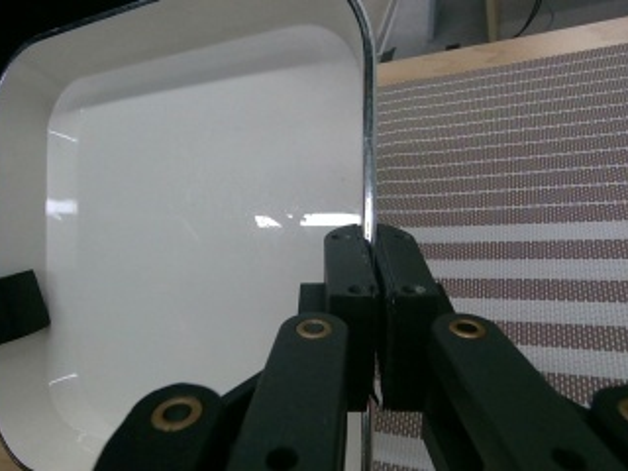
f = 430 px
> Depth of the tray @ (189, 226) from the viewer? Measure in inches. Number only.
7
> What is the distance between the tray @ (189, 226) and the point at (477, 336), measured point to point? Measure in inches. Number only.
5
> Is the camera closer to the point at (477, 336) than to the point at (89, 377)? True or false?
true
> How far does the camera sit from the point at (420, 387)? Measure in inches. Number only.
3
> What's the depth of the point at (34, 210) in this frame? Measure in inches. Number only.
8
